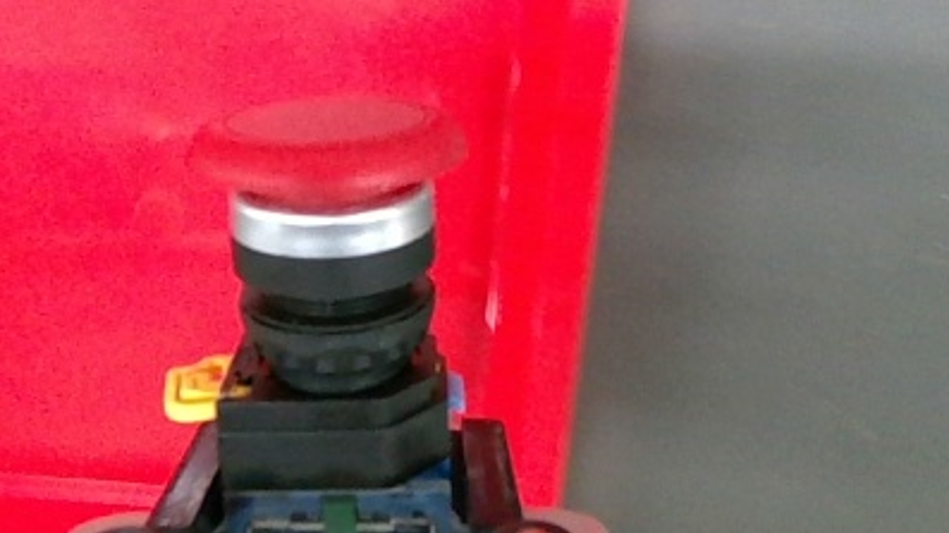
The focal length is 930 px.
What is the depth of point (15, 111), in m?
0.29
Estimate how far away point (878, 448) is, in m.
0.32
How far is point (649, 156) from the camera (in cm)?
28.8
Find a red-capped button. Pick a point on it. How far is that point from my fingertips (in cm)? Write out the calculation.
Where the fingertips would meet: pixel (353, 513), depth ≈ 16.4 cm
Red-capped button: pixel (316, 154), depth ≈ 12.5 cm
Ahead = object depth - fingertip depth = 12.5 - 16.4 = -3.9 cm
Right of the fingertips ≈ -0.2 cm
Down from the fingertips ≈ -6.3 cm
Straight-line distance = √(ahead² + right² + down²) = √((-3.9)² + (-0.2)² + (-6.3)²) = 7.4 cm
